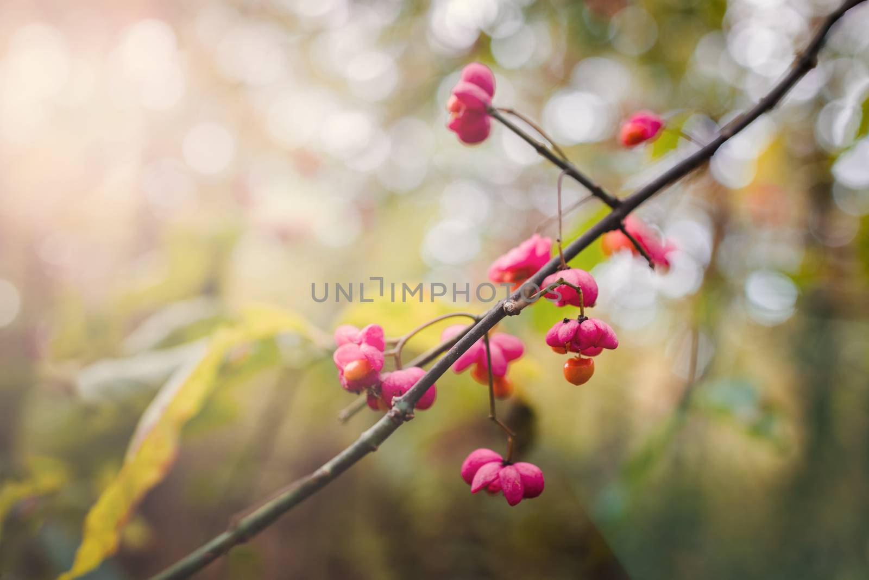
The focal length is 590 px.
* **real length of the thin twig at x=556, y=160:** 2.6 cm
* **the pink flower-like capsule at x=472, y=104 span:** 1.4 cm
